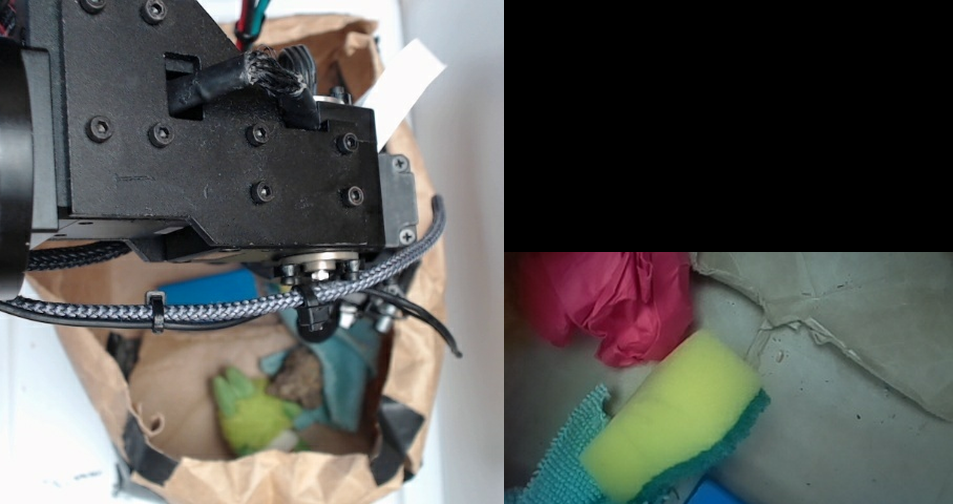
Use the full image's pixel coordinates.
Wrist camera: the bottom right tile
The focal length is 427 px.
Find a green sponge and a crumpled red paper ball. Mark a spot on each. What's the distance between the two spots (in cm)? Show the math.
Green sponge: pixel (675, 416), depth ≈ 11.1 cm
Crumpled red paper ball: pixel (611, 278), depth ≈ 11.4 cm
Offset in the image plane ≈ 4.1 cm
Depth offset = 11.4 − 11.1 = 0.3 cm
Distance = √(offset in the image plane² + depth offset²) = √(4.1² + 0.3²) = 4.1 cm
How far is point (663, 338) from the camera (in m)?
0.136
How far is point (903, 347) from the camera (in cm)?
15.3
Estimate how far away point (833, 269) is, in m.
0.161
